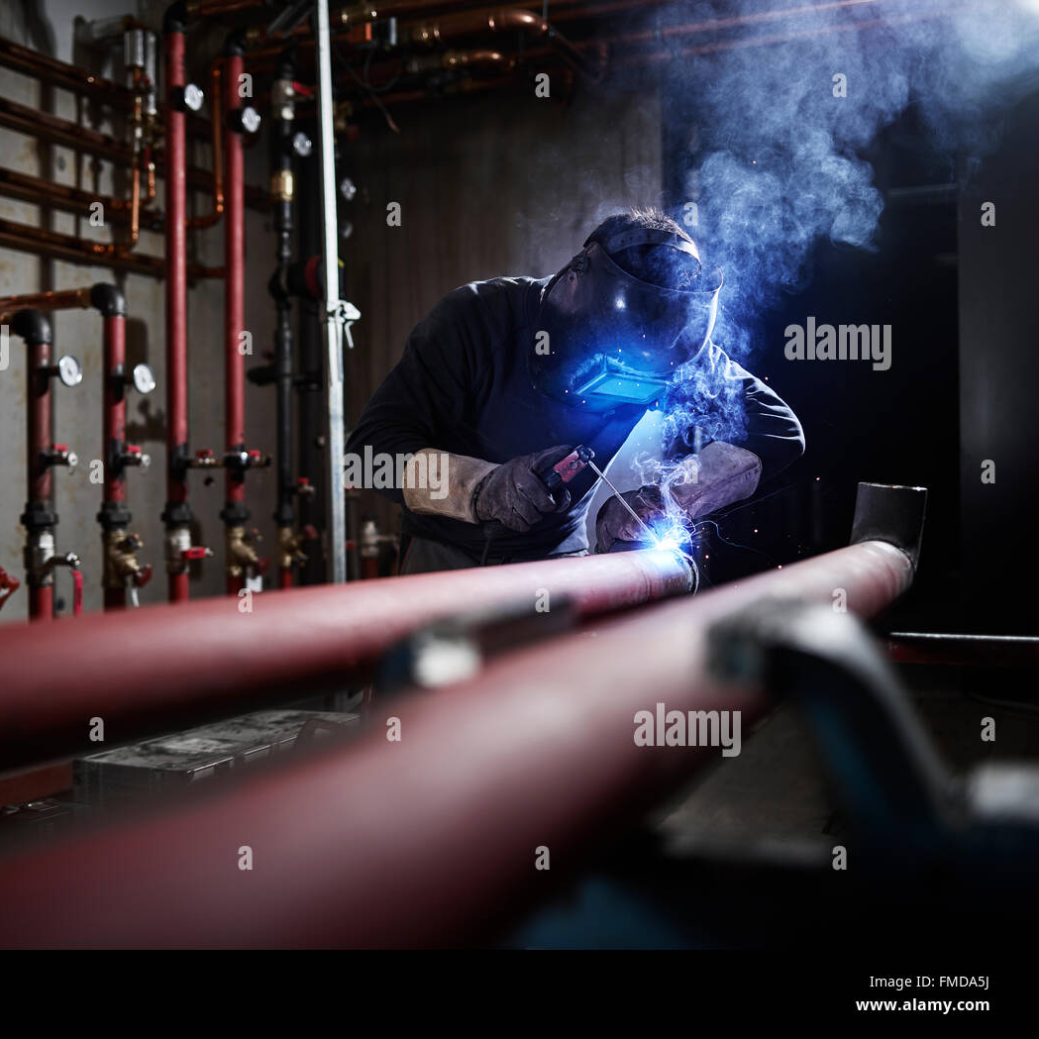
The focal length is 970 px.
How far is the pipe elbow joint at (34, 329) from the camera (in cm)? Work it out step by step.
Edge pixels: (11, 327), (53, 327)
Actual size ~ 11.6 cm
Size in the image = 53 - 11 = 42 px
Depth = focal length * actual size / size in the image = 970 * 11.6 / 42 = 267.9 cm
